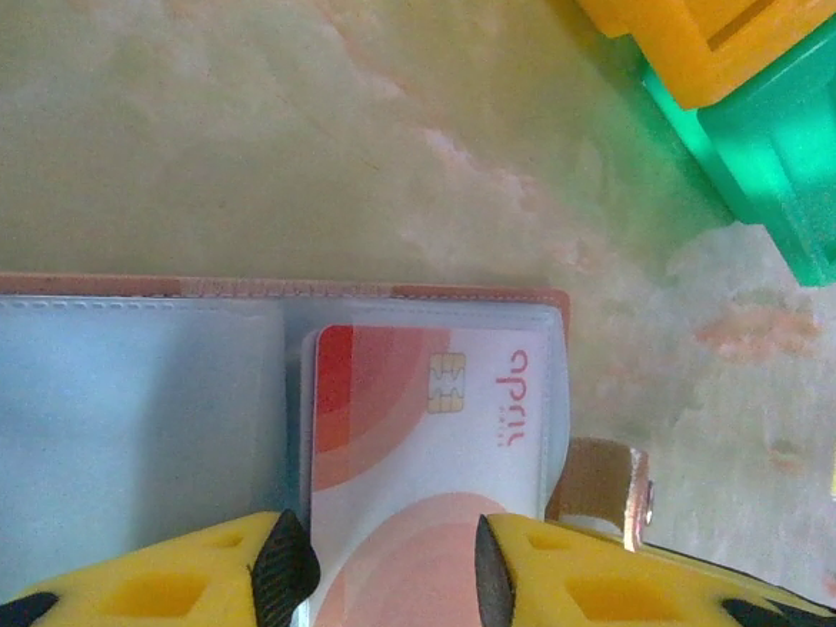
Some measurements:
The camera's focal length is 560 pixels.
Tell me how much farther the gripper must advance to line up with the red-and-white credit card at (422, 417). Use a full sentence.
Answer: Depth-wise, along the approach, the red-and-white credit card at (422, 417) lies in front of the fingers by 1.3 centimeters.
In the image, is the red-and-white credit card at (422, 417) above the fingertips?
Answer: Yes.
